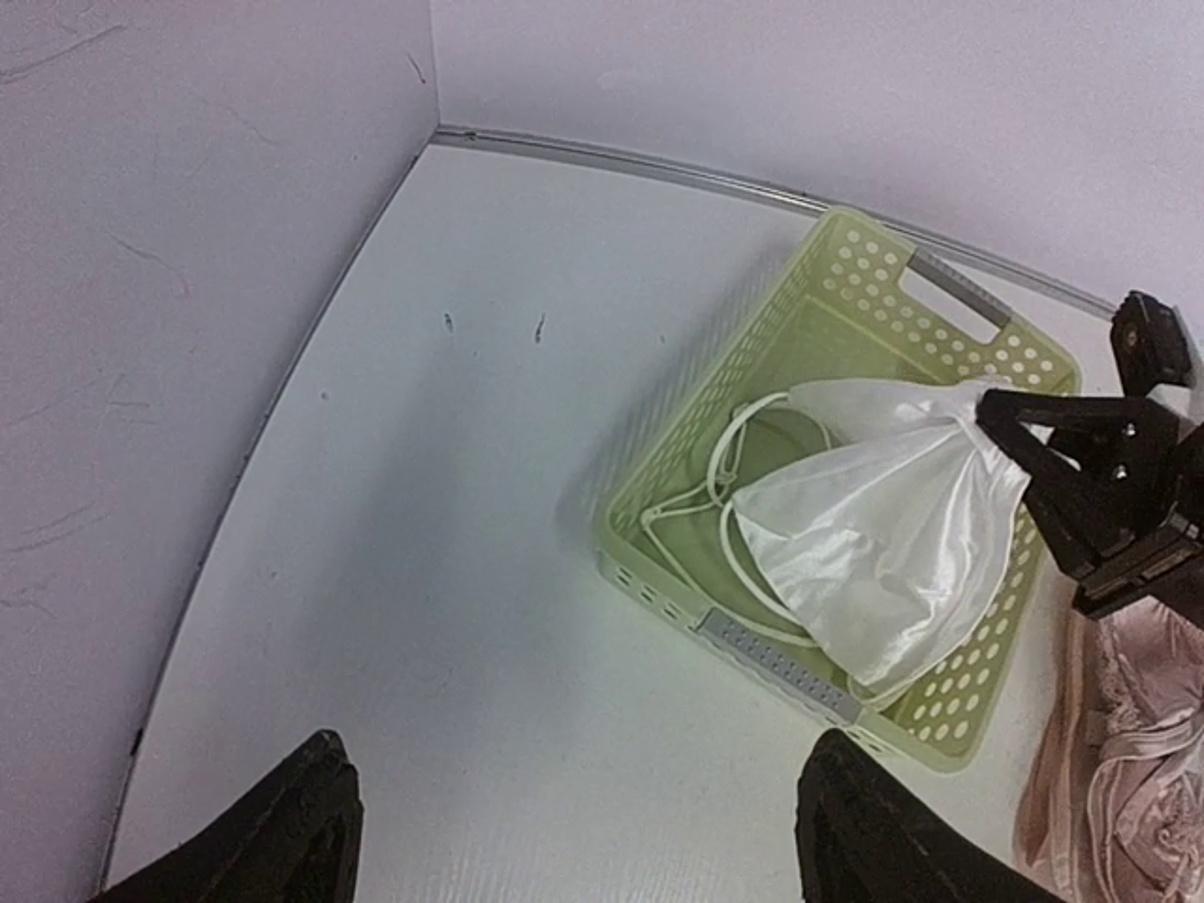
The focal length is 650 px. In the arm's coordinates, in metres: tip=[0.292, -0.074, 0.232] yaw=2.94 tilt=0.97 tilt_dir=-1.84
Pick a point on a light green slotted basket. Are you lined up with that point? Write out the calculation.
Light green slotted basket: at (838, 318)
Going straight down, the gripper lands at: (539, 776)
Gap right in the image ≈ 0.204 m
Gap up in the image ≈ 0.292 m
Image right, in the arm's axes = (cos(yaw), sin(yaw)) = (cos(2.94), sin(2.94)) = (-0.980, 0.200)
Image up, in the arm's axes = (-sin(yaw), cos(yaw)) = (-0.200, -0.980)
Move = gap right × image right + gap up × image up = 0.204 × (-0.980, 0.200) + 0.292 × (-0.200, -0.980) = (-0.258, -0.245) m
Goal = tip + move = (0.292, -0.074) + (-0.258, -0.245) = (0.034, -0.319) m
Length of the move = √((-0.258)² + (-0.245)²) = 0.356 m
Lined up (within 0.02 m)? 0.356 ≥ 0.02, so no
